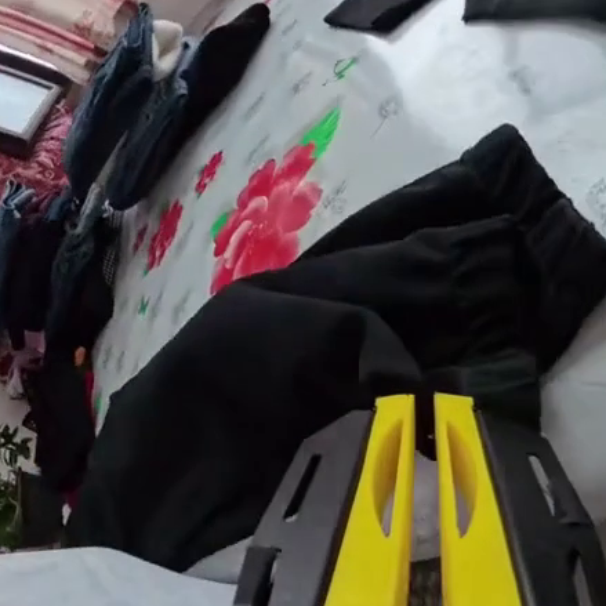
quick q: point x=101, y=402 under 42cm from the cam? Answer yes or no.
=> No.
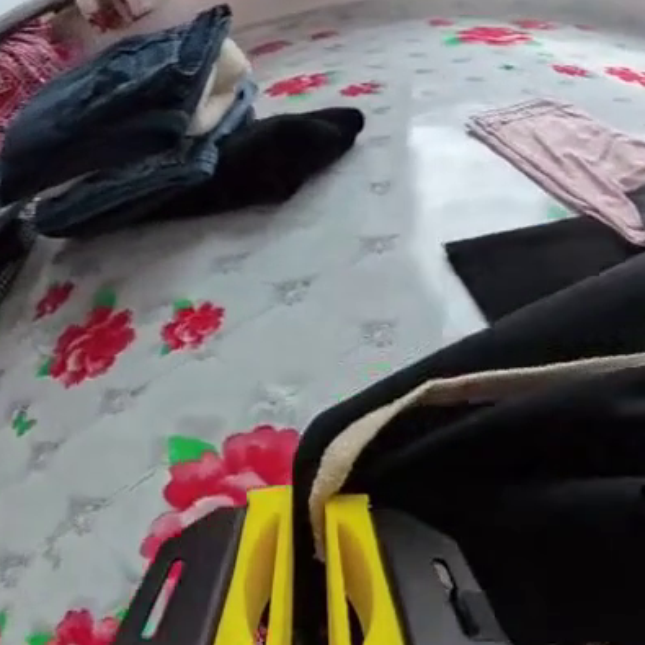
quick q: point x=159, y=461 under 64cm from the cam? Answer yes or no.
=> Yes.
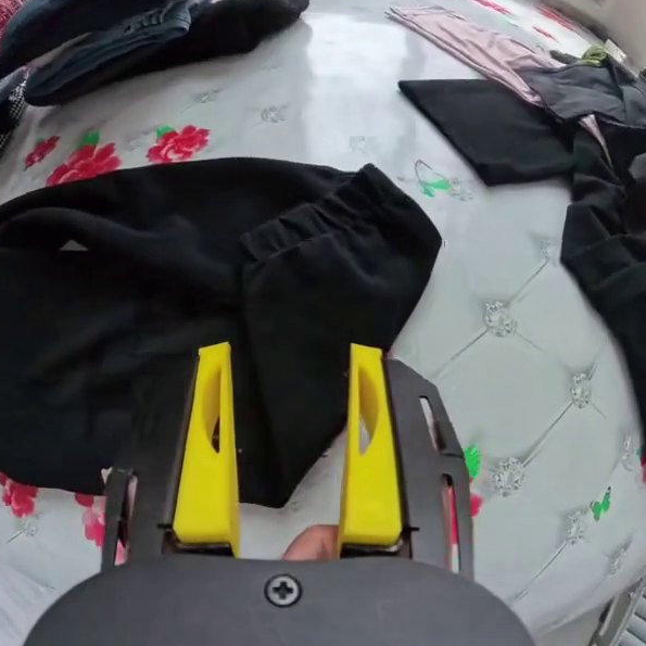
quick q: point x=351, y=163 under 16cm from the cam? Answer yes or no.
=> No.
